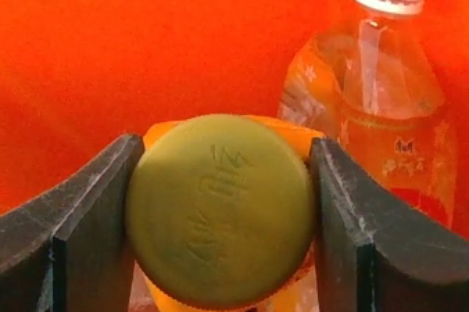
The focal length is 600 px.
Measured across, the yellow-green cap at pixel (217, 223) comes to 3.8 centimeters.
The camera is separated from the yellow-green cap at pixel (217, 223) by 11.7 centimeters.
